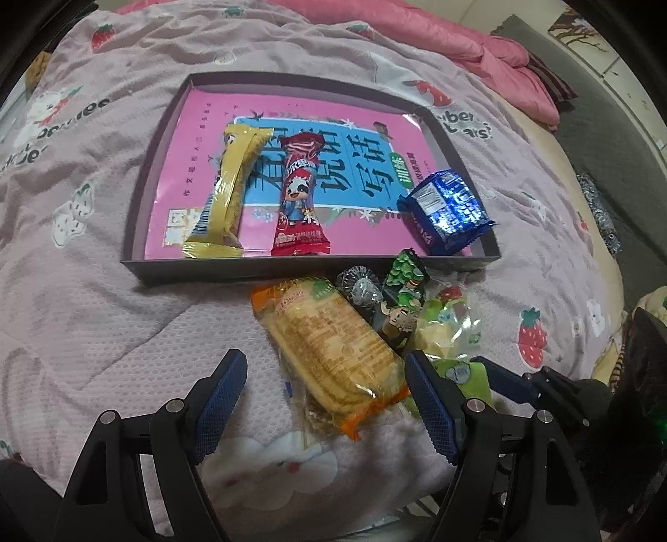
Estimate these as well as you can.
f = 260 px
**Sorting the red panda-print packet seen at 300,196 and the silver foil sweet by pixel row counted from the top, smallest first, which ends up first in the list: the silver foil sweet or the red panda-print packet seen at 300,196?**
the red panda-print packet

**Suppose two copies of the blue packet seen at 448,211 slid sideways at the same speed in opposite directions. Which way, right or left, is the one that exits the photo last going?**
left

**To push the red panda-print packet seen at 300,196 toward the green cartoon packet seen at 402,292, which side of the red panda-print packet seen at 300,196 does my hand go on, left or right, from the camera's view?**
left

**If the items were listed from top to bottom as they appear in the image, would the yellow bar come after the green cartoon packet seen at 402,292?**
no

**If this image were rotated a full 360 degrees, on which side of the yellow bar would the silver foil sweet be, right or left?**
right

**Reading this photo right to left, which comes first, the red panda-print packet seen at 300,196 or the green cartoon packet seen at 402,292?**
the green cartoon packet

